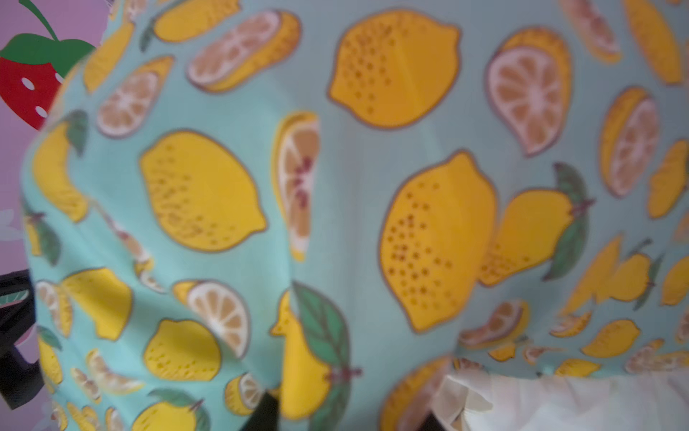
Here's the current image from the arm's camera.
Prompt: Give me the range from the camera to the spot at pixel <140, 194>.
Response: 6.0 cm

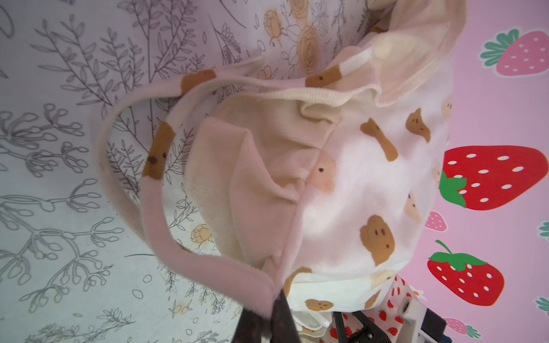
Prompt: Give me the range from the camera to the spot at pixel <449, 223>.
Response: 55.0 cm

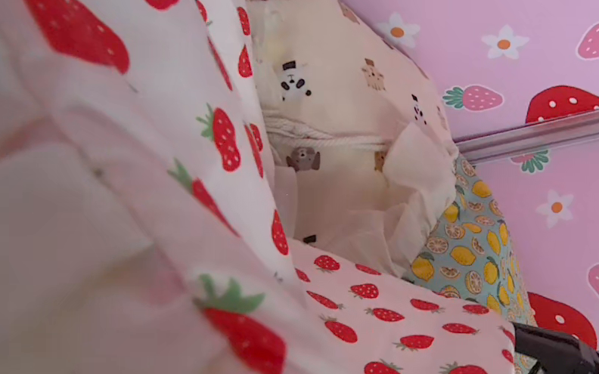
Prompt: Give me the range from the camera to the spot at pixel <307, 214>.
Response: 40.5 cm

